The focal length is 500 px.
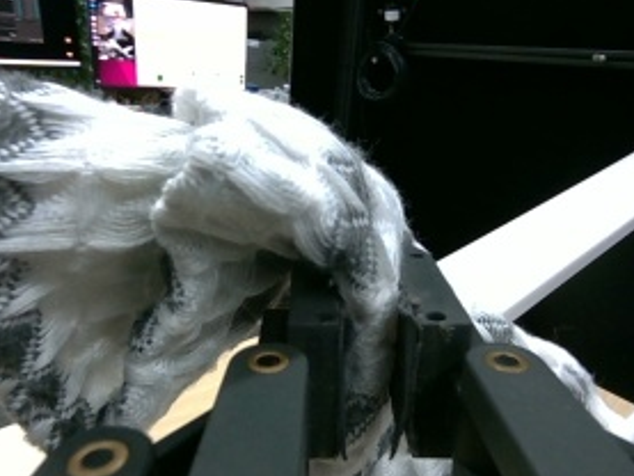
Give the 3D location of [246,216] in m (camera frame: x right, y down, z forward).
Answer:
(-0.012, -0.004, 0.082)

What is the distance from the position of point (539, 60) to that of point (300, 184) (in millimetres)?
1360

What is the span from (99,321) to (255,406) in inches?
1.94

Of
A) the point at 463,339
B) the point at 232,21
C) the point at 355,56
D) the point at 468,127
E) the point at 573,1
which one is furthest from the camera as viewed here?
the point at 232,21

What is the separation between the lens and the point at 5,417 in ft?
4.61

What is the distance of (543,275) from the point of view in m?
0.18

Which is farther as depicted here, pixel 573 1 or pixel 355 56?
pixel 355 56

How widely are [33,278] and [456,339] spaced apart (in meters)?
0.07

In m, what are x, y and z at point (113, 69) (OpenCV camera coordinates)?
(-0.778, -0.642, 1.908)

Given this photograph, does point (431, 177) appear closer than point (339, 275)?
No

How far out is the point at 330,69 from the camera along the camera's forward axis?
5.407ft

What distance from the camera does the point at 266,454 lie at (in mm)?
54

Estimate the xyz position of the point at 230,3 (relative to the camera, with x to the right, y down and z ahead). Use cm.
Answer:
(-35.7, -96.1, 205.2)

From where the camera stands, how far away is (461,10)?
1.40 meters

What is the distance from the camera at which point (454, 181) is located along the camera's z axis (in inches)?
58.70

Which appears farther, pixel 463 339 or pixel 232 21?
pixel 232 21

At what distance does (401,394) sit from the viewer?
0.09m

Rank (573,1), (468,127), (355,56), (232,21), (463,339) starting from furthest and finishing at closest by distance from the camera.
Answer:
(232,21), (355,56), (468,127), (573,1), (463,339)

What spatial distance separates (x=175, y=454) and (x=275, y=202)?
0.129ft

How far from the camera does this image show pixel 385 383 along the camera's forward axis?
0.301ft

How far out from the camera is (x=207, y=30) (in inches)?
79.80

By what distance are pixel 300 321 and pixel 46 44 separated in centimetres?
203.1

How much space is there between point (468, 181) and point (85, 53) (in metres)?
1.45
